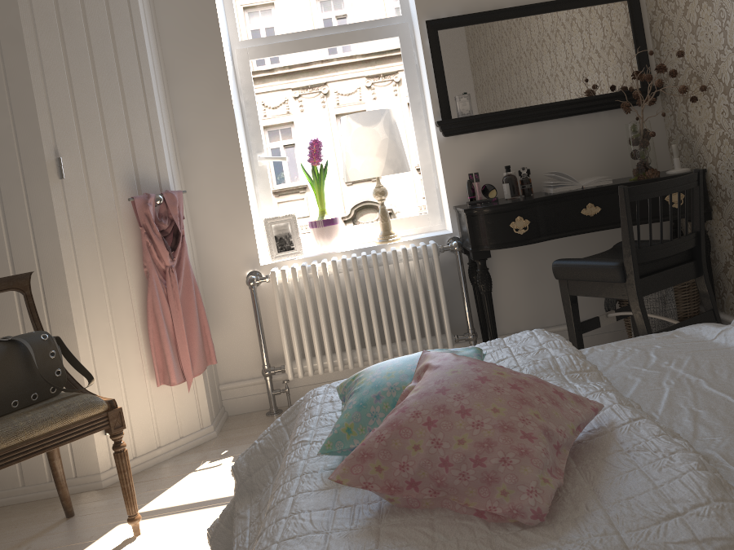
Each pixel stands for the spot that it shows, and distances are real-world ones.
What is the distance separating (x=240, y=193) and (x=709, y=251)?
2.19m

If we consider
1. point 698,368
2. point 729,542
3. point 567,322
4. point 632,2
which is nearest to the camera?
point 729,542

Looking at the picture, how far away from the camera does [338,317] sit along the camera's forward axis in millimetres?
3562

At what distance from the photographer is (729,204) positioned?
9.87ft

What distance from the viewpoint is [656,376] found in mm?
1649

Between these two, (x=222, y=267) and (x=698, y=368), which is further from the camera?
(x=222, y=267)

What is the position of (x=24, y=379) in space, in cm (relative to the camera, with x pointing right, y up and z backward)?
(-109, -33, -237)

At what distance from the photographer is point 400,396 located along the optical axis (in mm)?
1431

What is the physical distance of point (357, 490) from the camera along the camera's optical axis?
1291 mm

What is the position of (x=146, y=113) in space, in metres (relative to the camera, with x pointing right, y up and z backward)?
(-0.96, 0.70, -3.10)

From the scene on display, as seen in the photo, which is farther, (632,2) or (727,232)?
(632,2)

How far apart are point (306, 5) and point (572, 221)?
5.78ft

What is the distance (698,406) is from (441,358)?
53 cm

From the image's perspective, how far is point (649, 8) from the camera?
335 centimetres

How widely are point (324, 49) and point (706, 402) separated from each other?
2.75 meters

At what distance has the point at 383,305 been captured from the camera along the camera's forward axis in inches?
134

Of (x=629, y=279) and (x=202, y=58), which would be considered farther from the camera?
(x=202, y=58)

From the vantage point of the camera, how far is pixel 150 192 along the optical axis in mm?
3116

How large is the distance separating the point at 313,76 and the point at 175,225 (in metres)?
1.09

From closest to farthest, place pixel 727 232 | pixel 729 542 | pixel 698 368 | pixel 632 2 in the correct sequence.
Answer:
pixel 729 542
pixel 698 368
pixel 727 232
pixel 632 2

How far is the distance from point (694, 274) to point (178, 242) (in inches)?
83.2

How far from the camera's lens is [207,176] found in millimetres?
3462

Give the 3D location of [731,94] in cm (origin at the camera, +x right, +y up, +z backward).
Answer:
(147, 72, -280)
